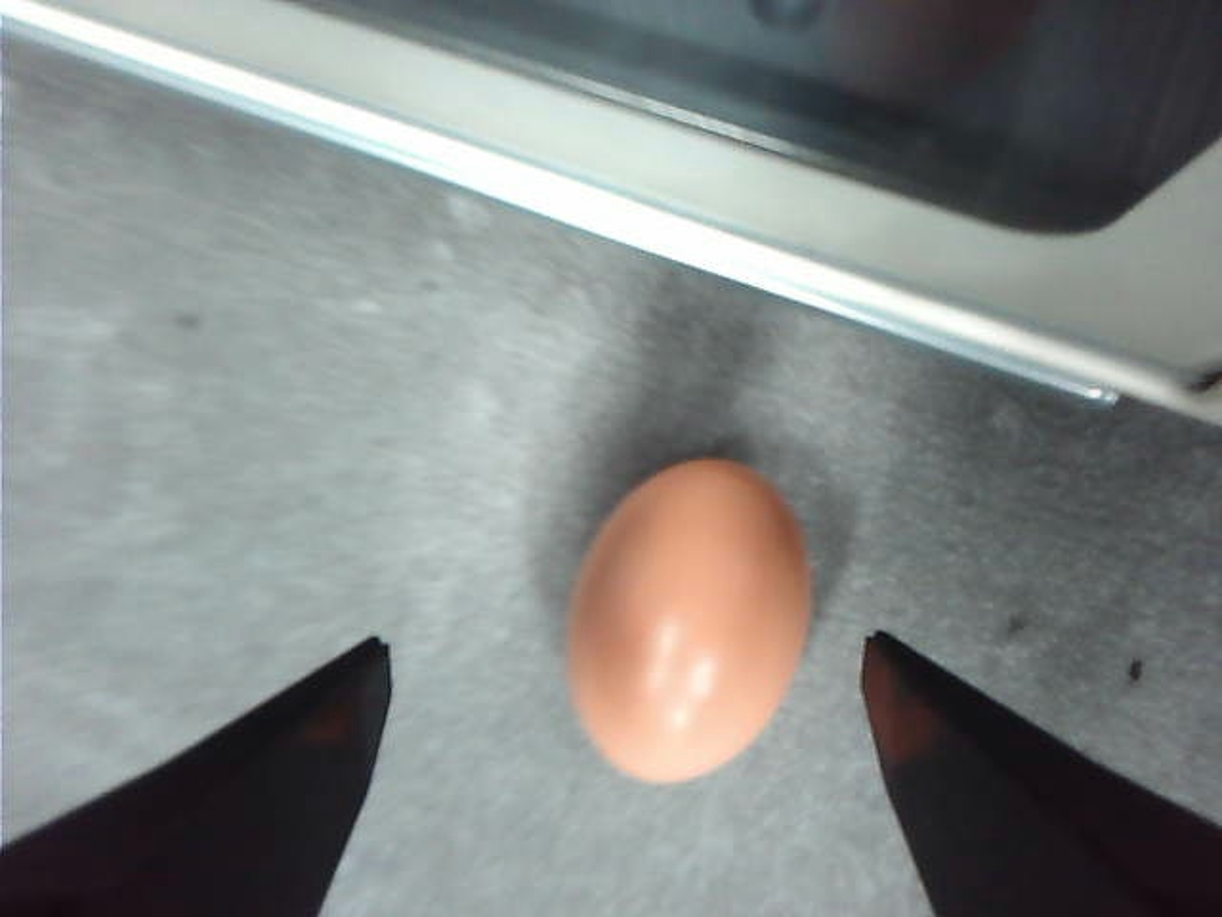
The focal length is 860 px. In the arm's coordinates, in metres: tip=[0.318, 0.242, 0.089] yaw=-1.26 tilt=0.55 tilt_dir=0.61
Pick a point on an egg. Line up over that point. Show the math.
Egg: pixel (688, 618)
Going straight down, the gripper lands at: (656, 650)
Gap right in the picture ~ 0.005 m
Gap up in the picture ~ 0.006 m
Picture right, in the arm's axes = (cos(yaw), sin(yaw)) = (cos(-1.26), sin(-1.26)) = (0.306, -0.952)
Picture up, in the arm's axes = (-sin(yaw), cos(yaw)) = (0.952, 0.306)
Move = gap right * picture right + gap up * picture up = 0.005 * (0.306, -0.952) + 0.006 * (0.952, 0.306) = (0.007, -0.003) m
Goal = tip + move = (0.318, 0.242) + (0.007, -0.003) = (0.325, 0.239) m
Distance to move = sqrt(0.007**2 + (-0.003)**2) = 0.008 m
Lined up before moving (within 0.02 m)? 0.008 < 0.02, so yes
